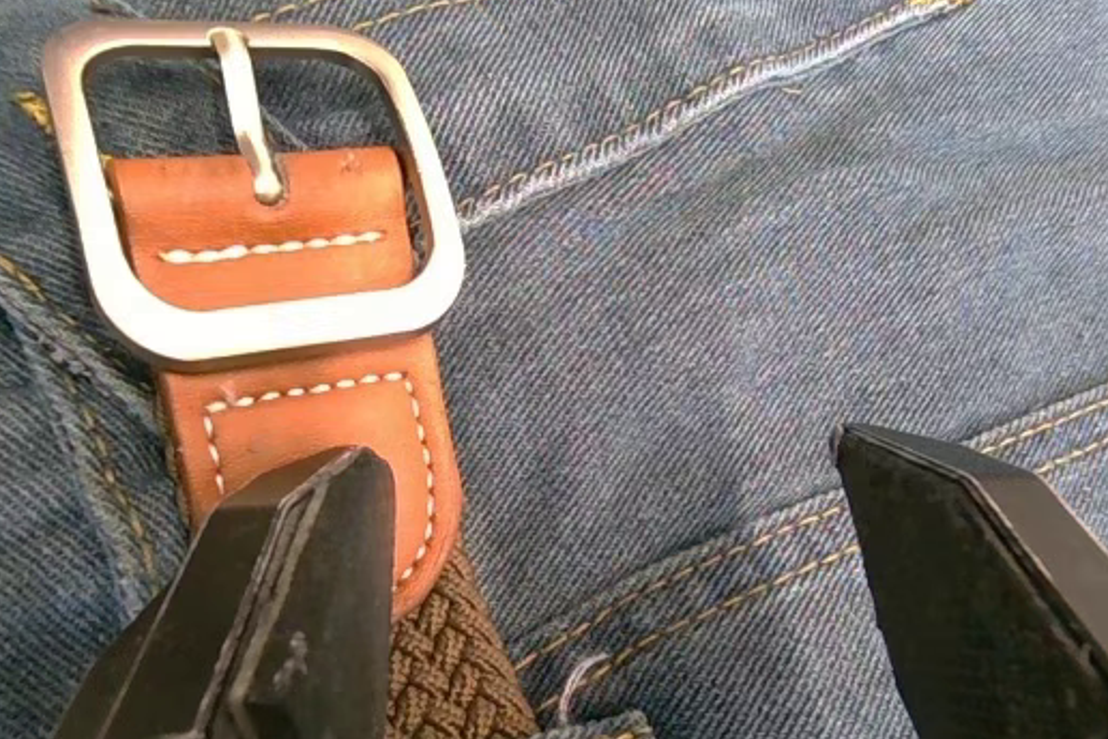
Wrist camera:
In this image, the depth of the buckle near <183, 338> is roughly 92 mm.
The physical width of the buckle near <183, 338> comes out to 46 mm.
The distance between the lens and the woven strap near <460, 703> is 96 mm.
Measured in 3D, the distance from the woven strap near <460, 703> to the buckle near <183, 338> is 52 mm.
